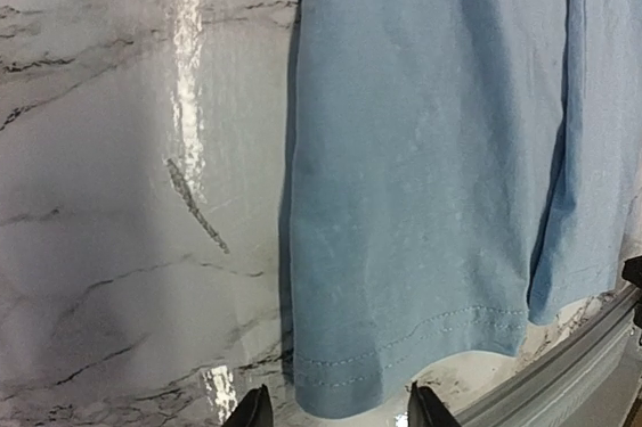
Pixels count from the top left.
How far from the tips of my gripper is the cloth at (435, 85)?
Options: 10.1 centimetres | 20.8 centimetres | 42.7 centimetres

10.1 centimetres

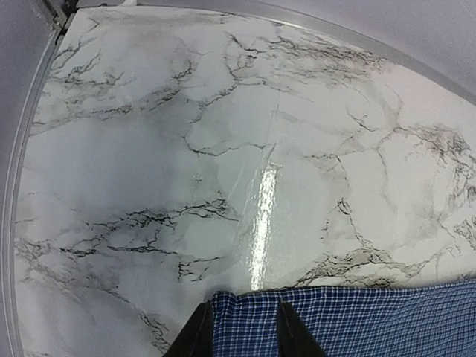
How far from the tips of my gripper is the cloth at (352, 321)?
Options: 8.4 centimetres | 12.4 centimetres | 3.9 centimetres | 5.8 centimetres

12.4 centimetres

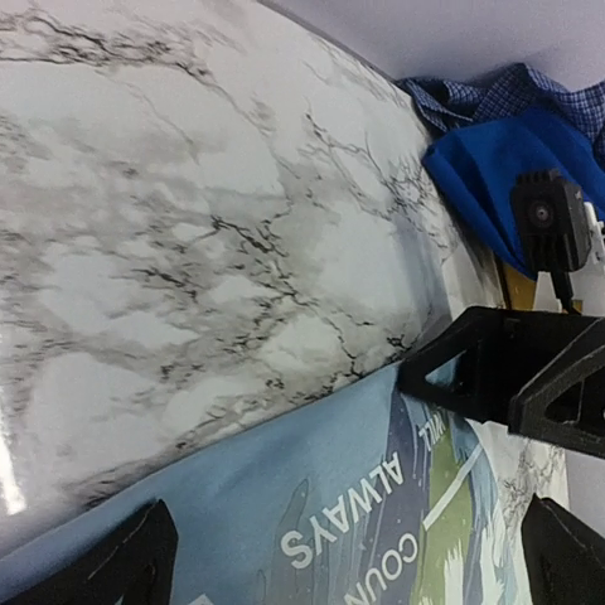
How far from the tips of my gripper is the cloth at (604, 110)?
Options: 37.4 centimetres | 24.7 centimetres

37.4 centimetres

